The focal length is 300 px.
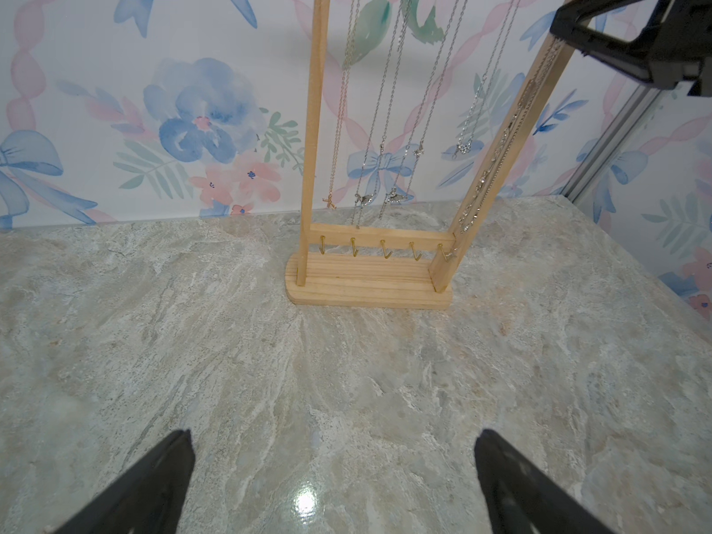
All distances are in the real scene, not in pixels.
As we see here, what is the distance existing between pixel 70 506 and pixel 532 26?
0.783m

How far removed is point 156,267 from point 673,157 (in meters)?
0.912

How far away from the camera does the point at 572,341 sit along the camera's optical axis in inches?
17.81

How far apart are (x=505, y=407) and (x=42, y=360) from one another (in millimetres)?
533

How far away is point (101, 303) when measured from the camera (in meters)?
0.360

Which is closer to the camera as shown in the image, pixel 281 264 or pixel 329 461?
pixel 329 461

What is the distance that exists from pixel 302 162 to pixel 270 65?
14.2cm

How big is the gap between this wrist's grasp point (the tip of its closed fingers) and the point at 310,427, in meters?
0.249

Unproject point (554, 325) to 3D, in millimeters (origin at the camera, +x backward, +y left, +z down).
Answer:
(-467, -294, 82)

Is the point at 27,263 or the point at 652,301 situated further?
the point at 652,301

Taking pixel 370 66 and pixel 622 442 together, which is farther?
pixel 370 66

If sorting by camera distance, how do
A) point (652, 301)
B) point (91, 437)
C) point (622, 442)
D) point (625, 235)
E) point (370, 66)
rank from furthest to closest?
point (625, 235) > point (652, 301) > point (370, 66) > point (622, 442) > point (91, 437)

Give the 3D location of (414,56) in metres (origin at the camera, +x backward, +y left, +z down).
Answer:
(-0.455, -0.085, -0.293)

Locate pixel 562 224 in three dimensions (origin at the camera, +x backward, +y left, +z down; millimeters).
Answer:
(-653, -425, -83)

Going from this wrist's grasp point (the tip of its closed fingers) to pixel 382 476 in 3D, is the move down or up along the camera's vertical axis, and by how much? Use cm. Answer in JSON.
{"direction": "down", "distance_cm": 14.4}

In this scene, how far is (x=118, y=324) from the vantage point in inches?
13.67

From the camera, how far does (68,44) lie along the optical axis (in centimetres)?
32.1

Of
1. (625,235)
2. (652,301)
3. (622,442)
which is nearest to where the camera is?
(622,442)

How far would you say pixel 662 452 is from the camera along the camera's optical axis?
0.367 meters

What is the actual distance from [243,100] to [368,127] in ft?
0.659

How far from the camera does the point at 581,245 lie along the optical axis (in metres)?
0.613

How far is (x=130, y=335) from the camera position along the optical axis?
0.340 metres

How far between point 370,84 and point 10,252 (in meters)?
0.566

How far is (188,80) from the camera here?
381 mm

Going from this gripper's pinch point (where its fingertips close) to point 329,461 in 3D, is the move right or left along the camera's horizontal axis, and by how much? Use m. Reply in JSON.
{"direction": "left", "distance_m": 0.021}

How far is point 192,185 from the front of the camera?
47.5 centimetres

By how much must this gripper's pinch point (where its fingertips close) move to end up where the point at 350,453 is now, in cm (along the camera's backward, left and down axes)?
(-21.1, 0.0, 12.8)
